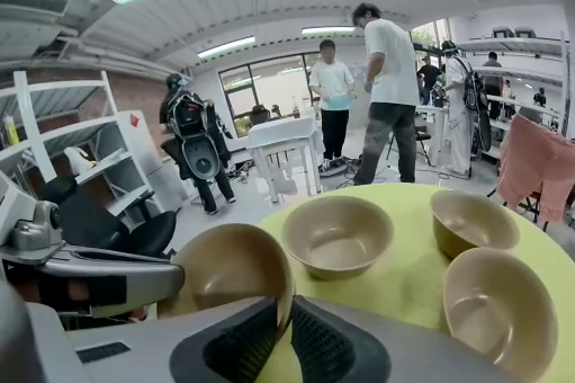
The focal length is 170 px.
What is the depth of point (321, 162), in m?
2.320
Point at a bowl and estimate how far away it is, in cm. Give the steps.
Position in the image: (337, 235)
Edge pixels: (305, 265), (369, 201)
Span in pixels = sqrt((369 - 305)^2 + (265 - 201)^2) = 91 px
Physical span ≈ 10.7 cm
Distance from the camera = focal length * physical span / span in pixels = 170 * 10.7 / 91 = 20.0 cm
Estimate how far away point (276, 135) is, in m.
1.445
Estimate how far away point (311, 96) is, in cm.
457.3
